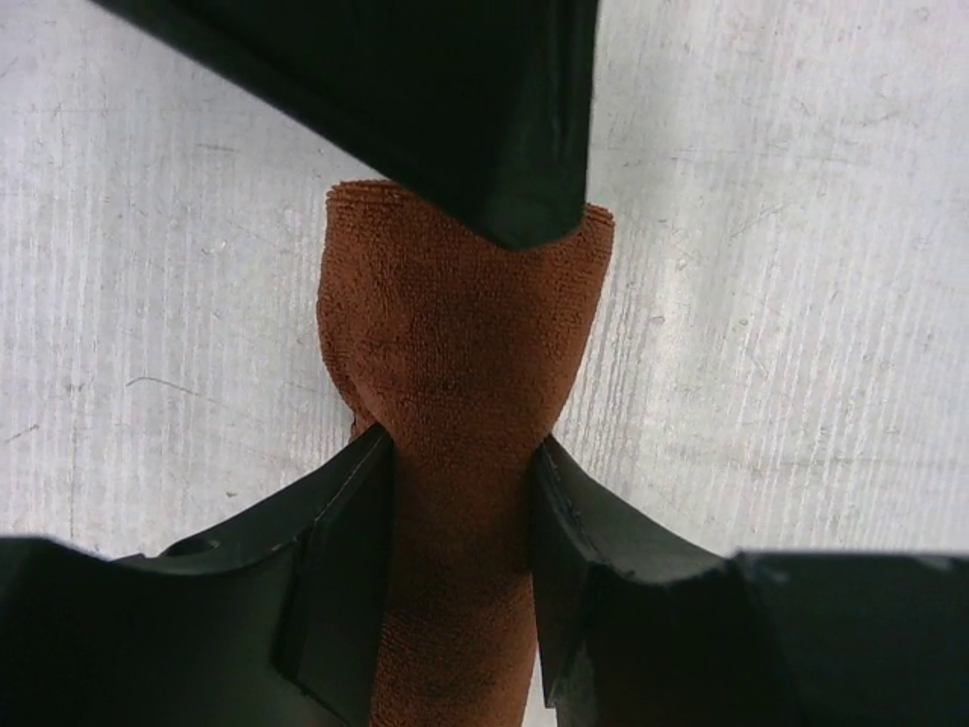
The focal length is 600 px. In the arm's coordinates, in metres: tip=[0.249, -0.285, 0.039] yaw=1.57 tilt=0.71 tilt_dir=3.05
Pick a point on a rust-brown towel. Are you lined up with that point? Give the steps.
Rust-brown towel: at (451, 333)
Spot straight below the gripper: (461, 438)
Error right in the picture ≈ -0.003 m
Error up in the picture ≈ 0.030 m
Picture right, in the arm's axes = (cos(yaw), sin(yaw)) = (cos(1.57), sin(1.57)) = (0.001, 1.000)
Picture up, in the arm's axes = (-sin(yaw), cos(yaw)) = (-1.000, 0.001)
Move = error right × picture right + error up × picture up = -0.003 × (0.001, 1.000) + 0.030 × (-1.000, 0.001) = (-0.030, -0.003) m
Goal = tip + move = (0.249, -0.285) + (-0.030, -0.003) = (0.219, -0.288) m
Length of the move = √((-0.030)² + (-0.003)²) = 0.030 m
Lined up (within 0.02 m)? 0.030 ≥ 0.02, so no
